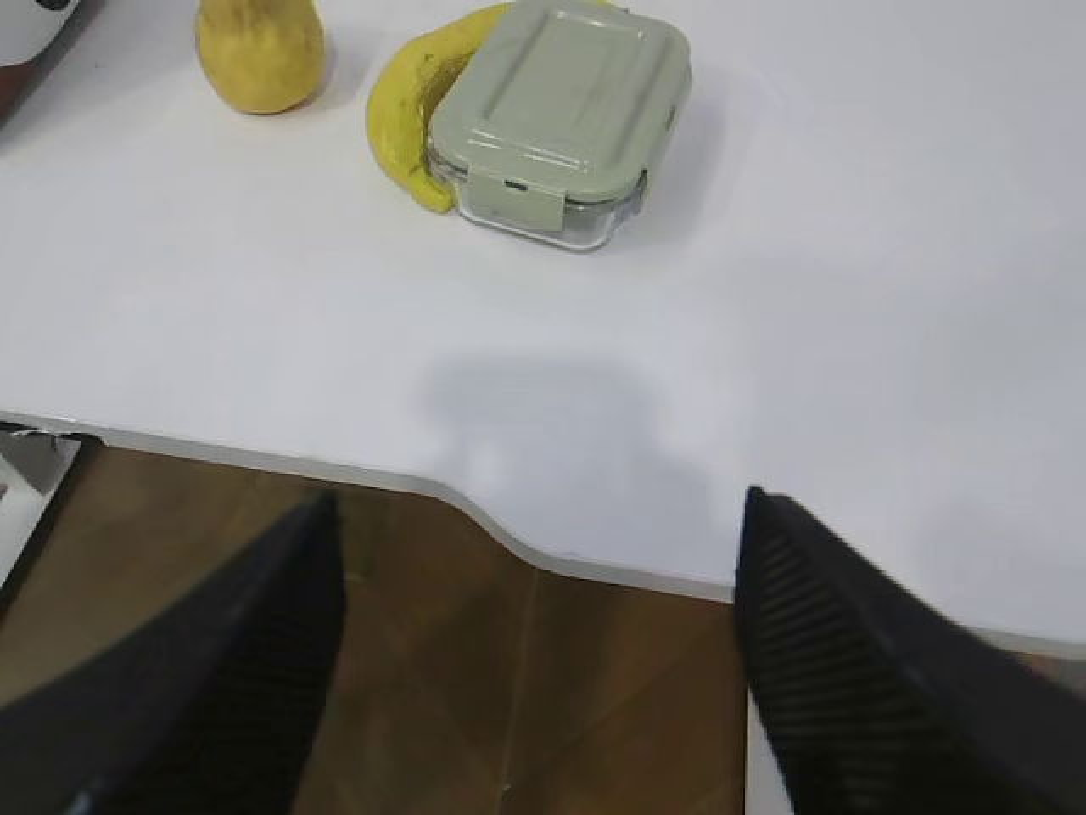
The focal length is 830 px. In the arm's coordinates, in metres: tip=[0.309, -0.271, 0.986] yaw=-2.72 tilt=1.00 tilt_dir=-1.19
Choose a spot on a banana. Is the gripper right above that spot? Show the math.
Banana: pixel (425, 68)
Where the gripper would land: (487, 757)
Offset right in the image ≈ -0.041 m
Offset up in the image ≈ 0.327 m
Image right, in the arm's axes = (cos(yaw), sin(yaw)) = (cos(-2.72), sin(-2.72)) = (-0.912, -0.409)
Image up, in the arm's axes = (-sin(yaw), cos(yaw)) = (0.409, -0.912)
Move = offset right · image right + offset up · image up = -0.041 · (-0.912, -0.409) + 0.327 · (0.409, -0.912) = (0.171, -0.281) m
Goal = tip + move = (0.309, -0.271) + (0.171, -0.281) = (0.480, -0.552) m
Length of the move = √(0.171² + (-0.281)²) = 0.329 m
Lined up (within 0.02 m)? 0.329 ≥ 0.02, so no
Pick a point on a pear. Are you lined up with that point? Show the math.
Pear: pixel (258, 46)
Where the gripper would land: (487, 757)
Offset right in the image ≈ -0.123 m
Offset up in the image ≈ 0.326 m
Image right, in the arm's axes = (cos(yaw), sin(yaw)) = (cos(-2.72), sin(-2.72)) = (-0.912, -0.409)
Image up, in the arm's axes = (-sin(yaw), cos(yaw)) = (0.409, -0.912)
Move = offset right · image right + offset up · image up = -0.123 · (-0.912, -0.409) + 0.326 · (0.409, -0.912) = (0.246, -0.247) m
Goal = tip + move = (0.309, -0.271) + (0.246, -0.247) = (0.555, -0.518) m
Length of the move = √(0.246² + (-0.247)²) = 0.349 m
Lined up (within 0.02 m)? 0.349 ≥ 0.02, so no
